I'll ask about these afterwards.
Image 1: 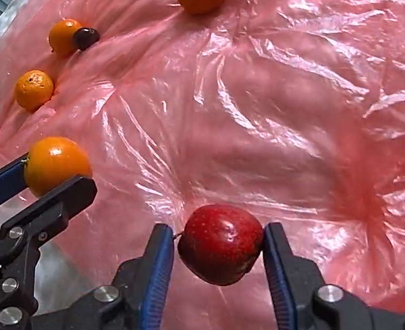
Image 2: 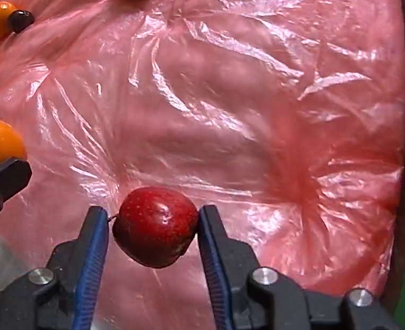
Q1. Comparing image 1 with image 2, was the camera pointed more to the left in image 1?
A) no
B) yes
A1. B

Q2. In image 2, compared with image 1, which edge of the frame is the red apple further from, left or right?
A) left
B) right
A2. B

